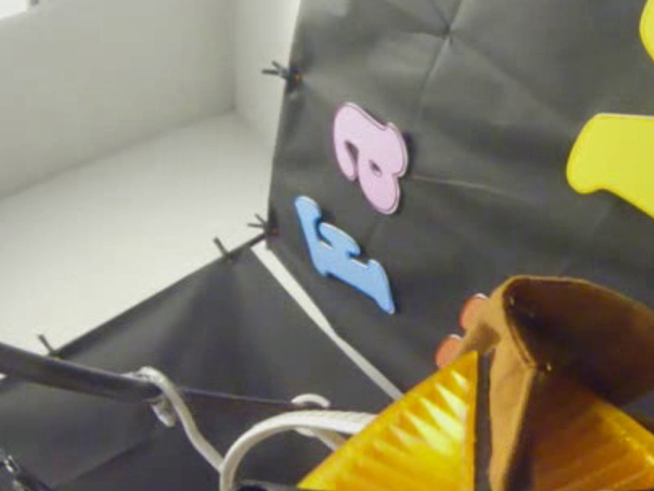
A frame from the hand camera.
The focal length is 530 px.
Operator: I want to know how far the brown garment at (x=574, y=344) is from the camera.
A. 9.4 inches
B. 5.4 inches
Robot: B
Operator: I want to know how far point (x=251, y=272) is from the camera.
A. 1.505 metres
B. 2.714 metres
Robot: A
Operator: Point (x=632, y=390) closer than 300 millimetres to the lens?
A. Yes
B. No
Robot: A
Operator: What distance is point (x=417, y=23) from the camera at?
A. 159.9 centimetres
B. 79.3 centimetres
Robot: B
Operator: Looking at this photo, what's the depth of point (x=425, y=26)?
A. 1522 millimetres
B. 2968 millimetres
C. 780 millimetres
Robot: C
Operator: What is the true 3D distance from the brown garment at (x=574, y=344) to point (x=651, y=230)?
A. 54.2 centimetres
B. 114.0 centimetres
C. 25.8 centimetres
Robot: A
